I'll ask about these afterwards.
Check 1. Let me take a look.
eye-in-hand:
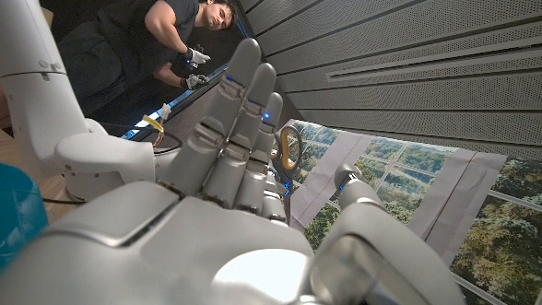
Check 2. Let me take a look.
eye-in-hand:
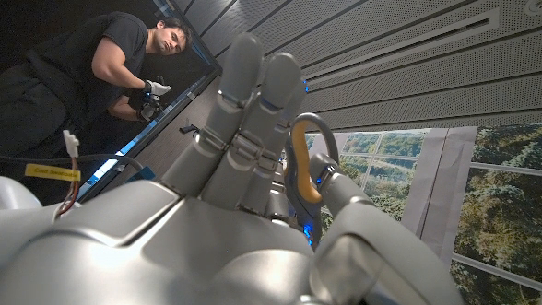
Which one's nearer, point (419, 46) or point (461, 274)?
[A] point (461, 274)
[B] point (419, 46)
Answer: A
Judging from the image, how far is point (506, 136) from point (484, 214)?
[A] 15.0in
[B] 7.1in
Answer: B
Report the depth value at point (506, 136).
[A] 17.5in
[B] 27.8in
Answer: A
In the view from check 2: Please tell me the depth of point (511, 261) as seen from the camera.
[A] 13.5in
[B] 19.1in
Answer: A
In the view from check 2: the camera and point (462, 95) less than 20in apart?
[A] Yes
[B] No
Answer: B
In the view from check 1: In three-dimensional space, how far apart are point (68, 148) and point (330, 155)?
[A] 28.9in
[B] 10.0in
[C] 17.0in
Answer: A
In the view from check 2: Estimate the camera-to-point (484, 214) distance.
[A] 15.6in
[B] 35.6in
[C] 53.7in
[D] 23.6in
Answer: A
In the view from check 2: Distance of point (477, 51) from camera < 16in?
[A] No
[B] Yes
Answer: A
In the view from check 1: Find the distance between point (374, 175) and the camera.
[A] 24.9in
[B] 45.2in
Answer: A
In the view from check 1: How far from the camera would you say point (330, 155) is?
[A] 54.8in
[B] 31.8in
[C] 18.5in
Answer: B
